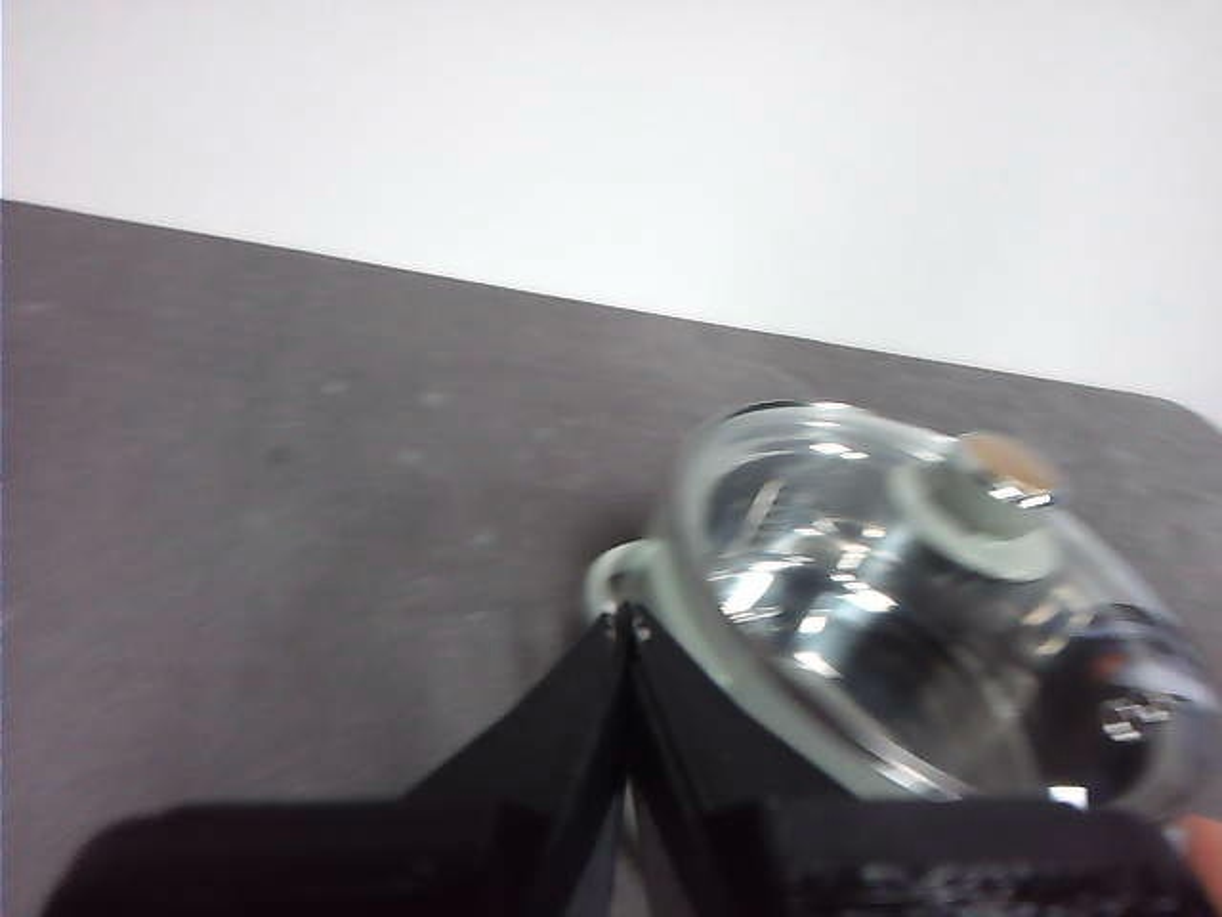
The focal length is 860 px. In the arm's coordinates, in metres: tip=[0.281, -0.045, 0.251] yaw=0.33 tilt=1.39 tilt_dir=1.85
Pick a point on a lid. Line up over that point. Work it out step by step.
Lid: at (905, 568)
Going straight down, the gripper lands: below the picture
Gap right in the picture ≈ 0.167 m
Gap up in the picture ≈ 0.214 m
Picture right, in the arm's axes = (cos(yaw), sin(yaw)) = (cos(0.33), sin(0.33)) = (0.946, 0.324)
Picture up, in the arm's axes = (-sin(yaw), cos(yaw)) = (-0.324, 0.946)
Move = gap right · picture right + gap up · picture up = 0.167 · (0.946, 0.324) + 0.214 · (-0.324, 0.946) = (0.089, 0.257) m
Goal = tip + move = (0.281, -0.045) + (0.089, 0.257) = (0.370, 0.212) m
Distance to move = √(0.089² + 0.257²) = 0.272 m
Lined up before moving (within 0.02 m)? 0.272 ≥ 0.02, so no
